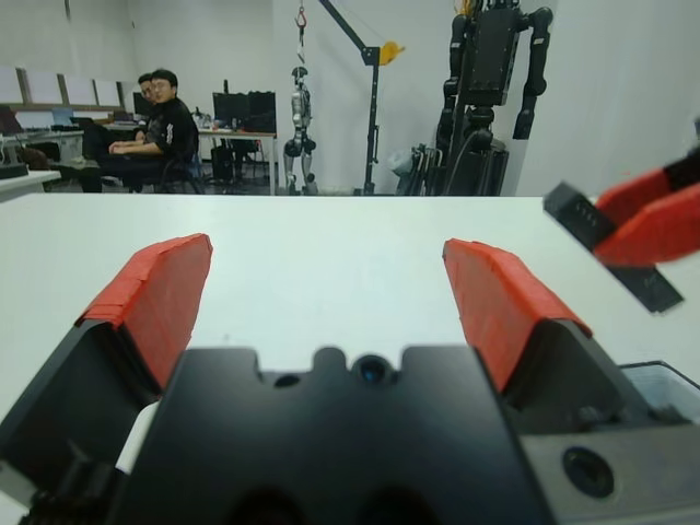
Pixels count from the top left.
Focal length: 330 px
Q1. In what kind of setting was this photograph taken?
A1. It was taken in an indoor robotics laboratory or workspace.

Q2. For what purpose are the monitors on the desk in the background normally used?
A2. They are normally used to display visual output from a computer.

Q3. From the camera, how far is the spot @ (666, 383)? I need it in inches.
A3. 7.2 inches

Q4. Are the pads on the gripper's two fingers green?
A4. No, they are red.

